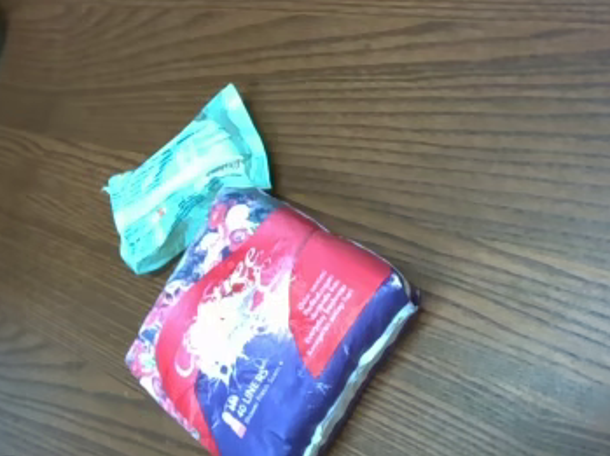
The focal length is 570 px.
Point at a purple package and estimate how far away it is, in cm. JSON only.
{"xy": [284, 310], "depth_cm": 28.4}
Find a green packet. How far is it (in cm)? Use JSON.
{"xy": [214, 156], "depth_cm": 35.8}
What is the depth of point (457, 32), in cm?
32.6
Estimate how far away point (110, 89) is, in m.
0.467
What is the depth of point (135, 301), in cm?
41.6
